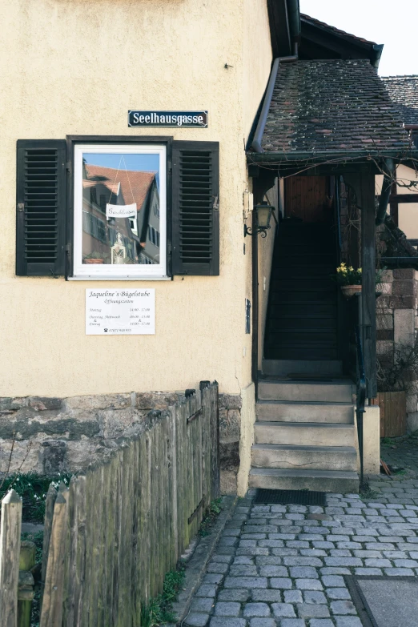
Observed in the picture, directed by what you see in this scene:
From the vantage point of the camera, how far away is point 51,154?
7004mm

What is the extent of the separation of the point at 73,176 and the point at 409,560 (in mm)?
4711

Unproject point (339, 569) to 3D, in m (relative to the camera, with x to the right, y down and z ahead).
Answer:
(0.96, 1.88, 5.11)

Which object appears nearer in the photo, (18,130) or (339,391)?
(18,130)

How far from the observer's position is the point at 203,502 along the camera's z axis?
6020 millimetres

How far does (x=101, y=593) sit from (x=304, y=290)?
31.7ft

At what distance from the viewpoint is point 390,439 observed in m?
10.4

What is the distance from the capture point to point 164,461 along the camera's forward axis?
14.9 ft

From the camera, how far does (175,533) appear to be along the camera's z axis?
15.9 ft

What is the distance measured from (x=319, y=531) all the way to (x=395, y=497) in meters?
1.43

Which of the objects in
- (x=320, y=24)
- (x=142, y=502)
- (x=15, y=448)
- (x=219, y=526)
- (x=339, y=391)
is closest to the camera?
(x=142, y=502)

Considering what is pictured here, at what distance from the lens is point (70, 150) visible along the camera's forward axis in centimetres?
701

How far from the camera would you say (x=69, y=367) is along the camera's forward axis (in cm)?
704

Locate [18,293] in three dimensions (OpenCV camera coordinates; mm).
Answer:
(-1932, -202, 7043)

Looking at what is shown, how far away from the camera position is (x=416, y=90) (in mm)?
16969

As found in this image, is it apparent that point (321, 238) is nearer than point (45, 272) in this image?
No

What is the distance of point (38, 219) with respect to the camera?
6996mm

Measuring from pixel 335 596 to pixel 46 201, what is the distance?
4567 mm

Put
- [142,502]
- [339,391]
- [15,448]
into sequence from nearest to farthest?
1. [142,502]
2. [15,448]
3. [339,391]

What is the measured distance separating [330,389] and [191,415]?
359 cm

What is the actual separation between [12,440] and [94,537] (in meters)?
4.13

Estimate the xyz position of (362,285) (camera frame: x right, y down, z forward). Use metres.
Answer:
(1.80, -0.33, 8.16)

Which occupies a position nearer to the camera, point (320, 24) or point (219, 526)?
point (219, 526)
